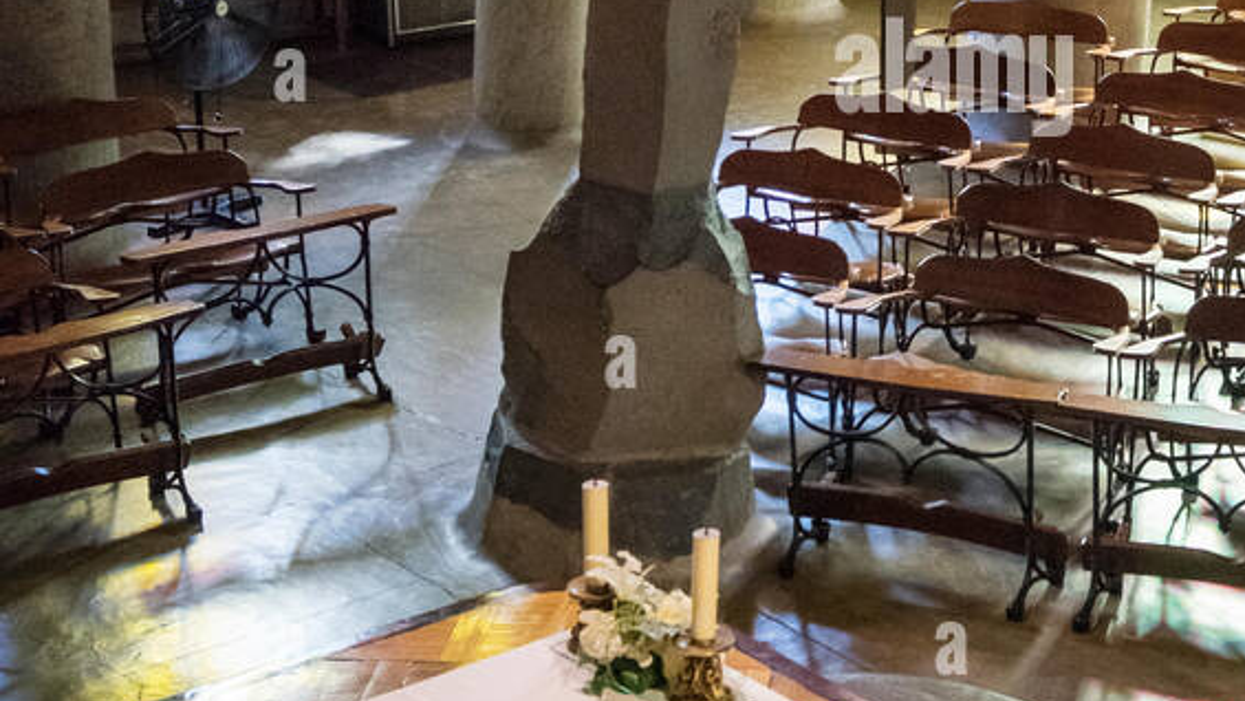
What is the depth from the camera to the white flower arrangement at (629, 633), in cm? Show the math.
Edge pixels: (622, 552), (622, 694)
Actual span across the line of sight ≈ 32.1 cm
Apparent span = 694 - 552 = 142 px
Focal length ≈ 2790 px
Depth = focal length · actual span / apparent span = 2790 · 32.1 / 142 = 630.7 cm
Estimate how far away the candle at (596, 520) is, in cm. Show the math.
Edge pixels: (595, 478), (594, 569)
Actual span across the line of sight ≈ 21.3 cm
Apparent span = √((595 - 594)² + (569 - 478)²) = 91 px
Depth = focal length · actual span / apparent span = 2790 · 21.3 / 91 = 653.0 cm
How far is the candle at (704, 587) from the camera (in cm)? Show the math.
Edge pixels: (706, 528), (704, 646)
Actual span across the line of sight ≈ 26.2 cm
Apparent span = √((706 - 704)² + (646 - 528)²) = 118 px
Depth = focal length · actual span / apparent span = 2790 · 26.2 / 118 = 619.5 cm
